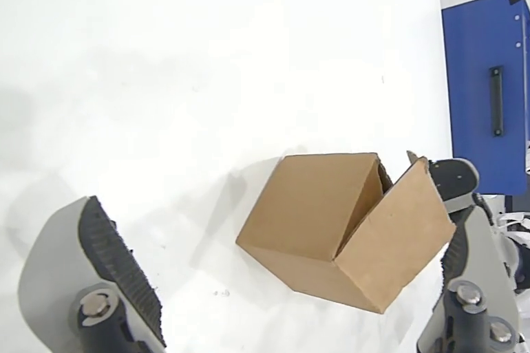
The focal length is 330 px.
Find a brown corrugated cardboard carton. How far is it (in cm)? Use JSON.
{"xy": [328, 223], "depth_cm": 18.6}
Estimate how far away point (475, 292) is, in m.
0.088
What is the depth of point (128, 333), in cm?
7.4
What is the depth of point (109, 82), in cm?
15.5
